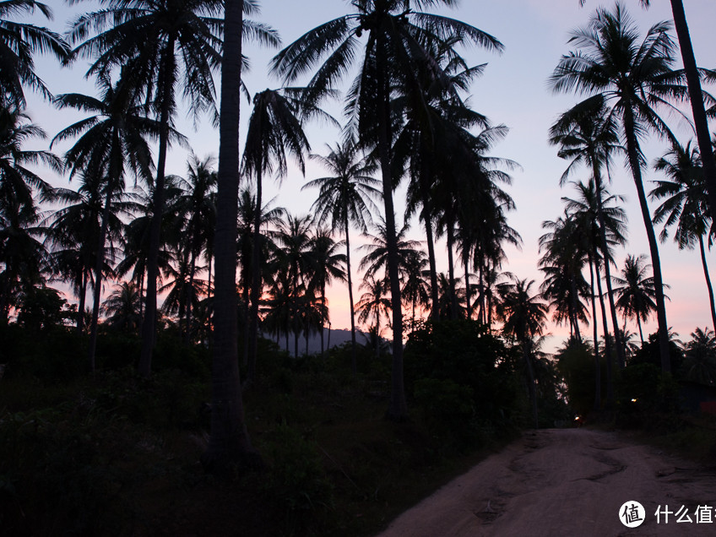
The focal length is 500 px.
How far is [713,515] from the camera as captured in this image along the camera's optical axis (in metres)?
7.19

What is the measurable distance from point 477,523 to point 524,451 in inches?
379

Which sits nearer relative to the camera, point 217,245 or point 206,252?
point 217,245

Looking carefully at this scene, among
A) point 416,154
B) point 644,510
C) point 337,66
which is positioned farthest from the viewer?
point 416,154

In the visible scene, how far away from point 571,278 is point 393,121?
25.7 metres

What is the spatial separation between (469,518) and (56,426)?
610 centimetres

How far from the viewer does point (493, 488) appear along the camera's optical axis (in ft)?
33.9

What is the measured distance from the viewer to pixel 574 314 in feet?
126

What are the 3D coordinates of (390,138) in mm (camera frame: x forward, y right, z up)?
(16798, 1086, 4335)

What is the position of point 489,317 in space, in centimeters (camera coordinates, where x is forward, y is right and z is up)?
(4318, 1127, -424)

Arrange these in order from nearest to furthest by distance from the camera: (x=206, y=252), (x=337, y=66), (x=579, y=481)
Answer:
1. (x=579, y=481)
2. (x=337, y=66)
3. (x=206, y=252)

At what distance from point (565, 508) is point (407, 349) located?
12119 millimetres

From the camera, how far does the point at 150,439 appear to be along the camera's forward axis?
31.7ft

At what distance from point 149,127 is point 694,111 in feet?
59.6

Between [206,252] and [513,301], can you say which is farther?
[513,301]

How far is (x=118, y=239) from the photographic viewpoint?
85.8ft

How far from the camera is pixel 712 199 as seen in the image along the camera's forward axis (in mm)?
12124

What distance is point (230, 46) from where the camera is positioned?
950cm

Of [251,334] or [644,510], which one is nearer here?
[644,510]

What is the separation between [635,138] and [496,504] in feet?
56.7

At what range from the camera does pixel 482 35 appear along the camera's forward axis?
45.5 ft

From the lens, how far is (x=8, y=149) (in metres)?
19.4

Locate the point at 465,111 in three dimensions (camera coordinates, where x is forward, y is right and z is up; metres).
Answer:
(18.33, 3.93, 5.72)
